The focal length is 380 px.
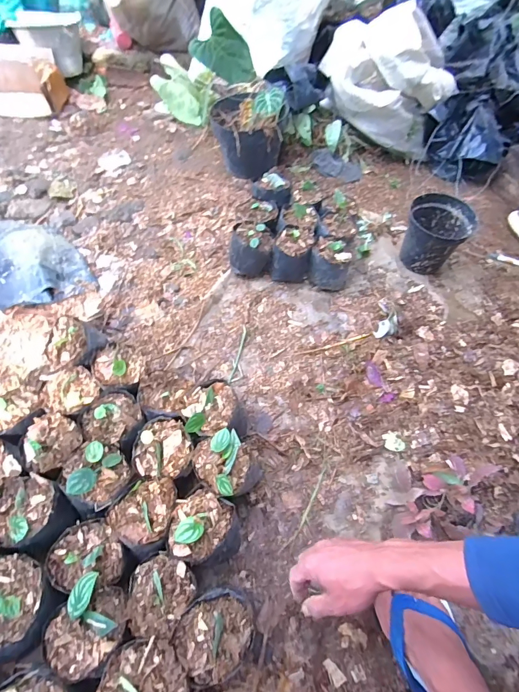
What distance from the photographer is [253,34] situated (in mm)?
1233

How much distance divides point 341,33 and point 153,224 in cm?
86.3

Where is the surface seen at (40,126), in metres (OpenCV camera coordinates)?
(-0.747, -0.747, 1.312)

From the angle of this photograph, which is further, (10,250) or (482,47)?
(482,47)

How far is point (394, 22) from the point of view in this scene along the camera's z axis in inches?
42.95

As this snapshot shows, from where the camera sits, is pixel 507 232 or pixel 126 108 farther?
pixel 126 108

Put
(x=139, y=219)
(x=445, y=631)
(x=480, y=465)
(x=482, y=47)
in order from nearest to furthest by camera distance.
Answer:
(x=445, y=631), (x=480, y=465), (x=139, y=219), (x=482, y=47)

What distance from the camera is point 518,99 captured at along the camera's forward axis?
1217 mm

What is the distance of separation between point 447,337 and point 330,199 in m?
0.444

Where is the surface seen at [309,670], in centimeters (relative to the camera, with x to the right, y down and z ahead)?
(6.9, 44.7, 53.0)

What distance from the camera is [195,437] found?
64.5cm

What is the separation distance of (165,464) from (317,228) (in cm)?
62.4

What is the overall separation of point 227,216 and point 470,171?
829mm

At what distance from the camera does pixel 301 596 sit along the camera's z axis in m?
0.508

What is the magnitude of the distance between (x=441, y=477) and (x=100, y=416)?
578 mm

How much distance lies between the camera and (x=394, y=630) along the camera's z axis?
0.522 metres

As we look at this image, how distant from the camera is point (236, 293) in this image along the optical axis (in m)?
0.911

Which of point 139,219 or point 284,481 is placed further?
point 139,219

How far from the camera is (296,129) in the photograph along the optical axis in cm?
118.6

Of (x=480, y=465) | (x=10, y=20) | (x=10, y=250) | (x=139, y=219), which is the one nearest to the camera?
(x=480, y=465)

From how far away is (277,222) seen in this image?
3.052 ft

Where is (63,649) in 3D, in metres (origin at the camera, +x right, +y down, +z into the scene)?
(-0.237, 0.366, 0.465)

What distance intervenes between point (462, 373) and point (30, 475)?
0.766m
